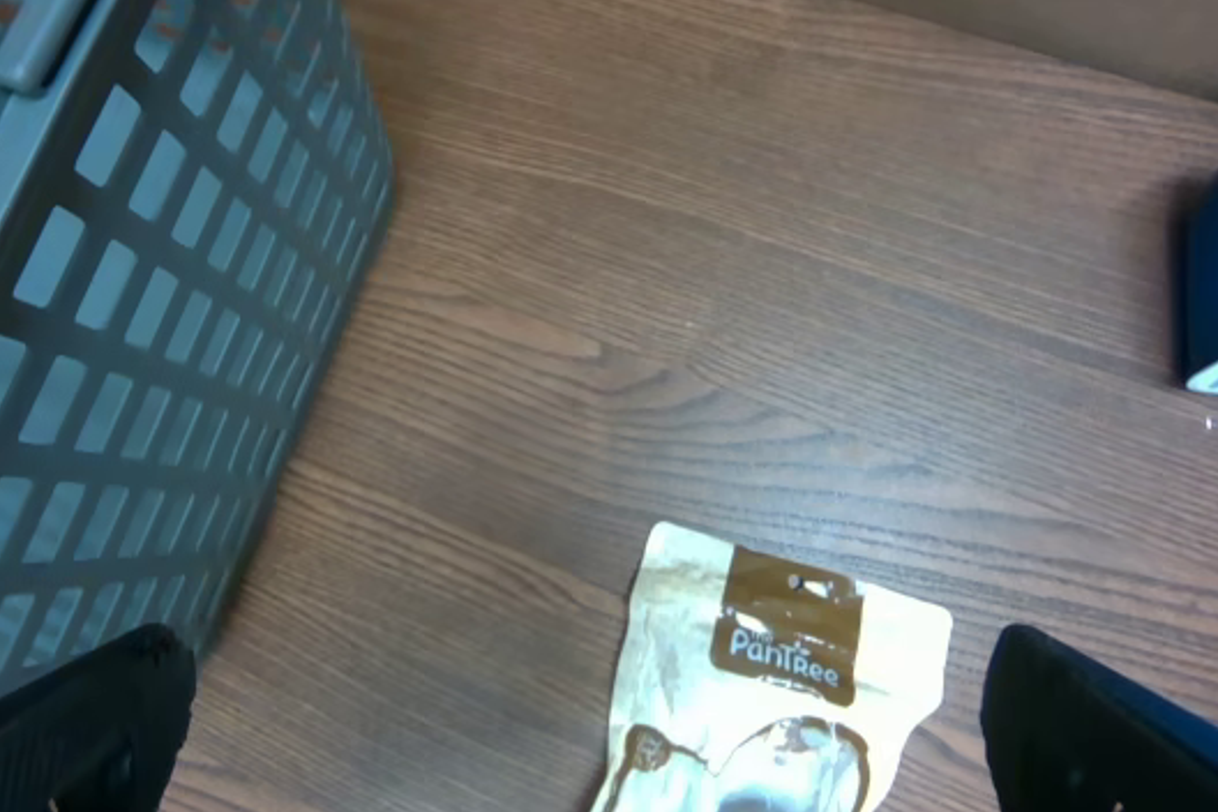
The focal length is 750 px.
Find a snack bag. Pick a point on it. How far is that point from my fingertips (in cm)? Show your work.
Where the fingertips would meet: pixel (568, 668), depth ~ 9.5 cm
Snack bag: pixel (785, 658), depth ~ 36.3 cm
Ahead = object depth - fingertip depth = 36.3 - 9.5 = 26.8 cm
Right of the fingertips ~ 10.3 cm
Down from the fingertips ~ 9.0 cm
Distance = sqrt(ahead**2 + right**2 + down**2) = sqrt(26.8**2 + 10.3**2 + 9.0**2) = 30.1 cm
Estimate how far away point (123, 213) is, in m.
0.211
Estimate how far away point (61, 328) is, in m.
0.201
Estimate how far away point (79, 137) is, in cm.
17.5
